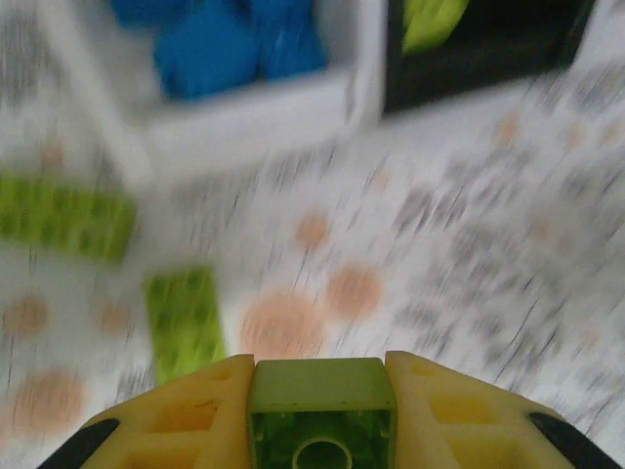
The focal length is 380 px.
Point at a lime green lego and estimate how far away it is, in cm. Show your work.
Location: (44, 212)
Edge pixels: (56, 248), (69, 186)
Apparent span = sqrt((69 - 56)^2 + (248 - 186)^2) = 63 px
Physical span ≈ 2.8 cm
Distance from the camera = focal length * physical span / apparent span = 380 * 2.8 / 63 = 16.9 cm
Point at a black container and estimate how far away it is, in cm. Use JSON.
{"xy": [504, 39], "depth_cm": 19.0}
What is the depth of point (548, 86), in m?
0.244
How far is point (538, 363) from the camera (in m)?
0.206
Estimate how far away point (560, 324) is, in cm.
21.2
